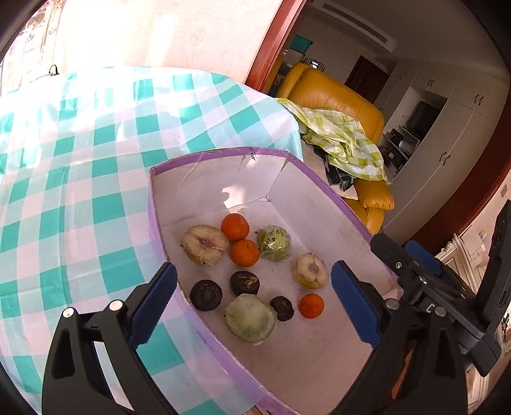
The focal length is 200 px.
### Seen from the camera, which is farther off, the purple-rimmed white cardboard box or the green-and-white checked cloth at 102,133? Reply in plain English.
The green-and-white checked cloth sits farther back.

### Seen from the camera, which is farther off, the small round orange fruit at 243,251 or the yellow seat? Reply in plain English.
The yellow seat sits farther back.

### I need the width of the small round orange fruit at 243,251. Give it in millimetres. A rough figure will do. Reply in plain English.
About 41 mm across.

